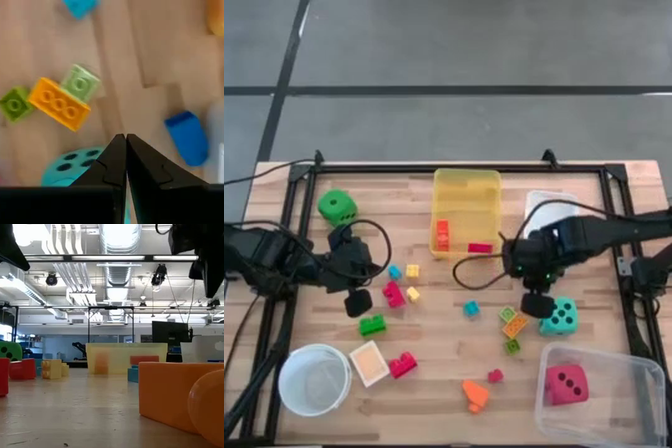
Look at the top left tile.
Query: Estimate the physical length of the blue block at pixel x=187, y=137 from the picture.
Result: 6.1 centimetres
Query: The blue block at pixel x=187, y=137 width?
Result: 3.4 centimetres
